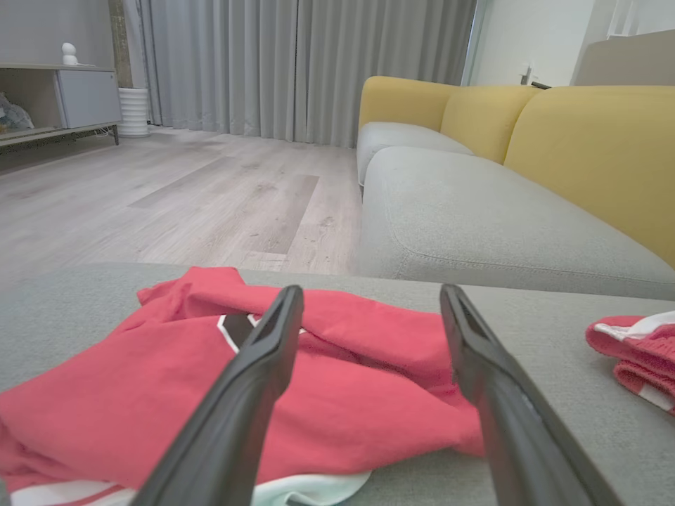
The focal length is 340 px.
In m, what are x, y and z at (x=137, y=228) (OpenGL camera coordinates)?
(-0.731, 0.088, -1.332)

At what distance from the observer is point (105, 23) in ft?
8.90

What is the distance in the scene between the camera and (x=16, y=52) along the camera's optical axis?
2.09 metres

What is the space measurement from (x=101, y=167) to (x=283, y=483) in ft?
7.66

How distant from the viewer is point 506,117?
1.49m

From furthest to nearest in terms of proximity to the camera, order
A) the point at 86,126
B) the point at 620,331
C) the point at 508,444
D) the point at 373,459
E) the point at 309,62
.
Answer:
1. the point at 309,62
2. the point at 86,126
3. the point at 620,331
4. the point at 373,459
5. the point at 508,444

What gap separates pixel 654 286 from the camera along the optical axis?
526mm

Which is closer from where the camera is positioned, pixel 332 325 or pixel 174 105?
pixel 332 325

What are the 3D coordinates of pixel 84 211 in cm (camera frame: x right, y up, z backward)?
(-100.0, 16.5, -144.7)

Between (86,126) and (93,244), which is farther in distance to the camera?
(86,126)

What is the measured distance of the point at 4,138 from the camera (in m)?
1.76

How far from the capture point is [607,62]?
1328 mm

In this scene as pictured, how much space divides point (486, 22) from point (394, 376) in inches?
133.96

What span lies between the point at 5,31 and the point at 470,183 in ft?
8.81

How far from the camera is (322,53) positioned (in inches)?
126.99

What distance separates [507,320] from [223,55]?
12.111 ft

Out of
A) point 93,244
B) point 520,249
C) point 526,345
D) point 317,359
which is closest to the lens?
point 317,359

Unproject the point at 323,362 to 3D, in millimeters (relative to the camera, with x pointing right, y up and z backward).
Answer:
(-7, -63, -196)

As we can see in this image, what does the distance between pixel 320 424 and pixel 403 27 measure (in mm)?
3676

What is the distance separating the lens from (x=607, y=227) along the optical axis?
27.53 inches

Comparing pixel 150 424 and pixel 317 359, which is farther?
pixel 317 359

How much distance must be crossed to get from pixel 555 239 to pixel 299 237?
969 millimetres

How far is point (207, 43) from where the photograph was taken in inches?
127.17
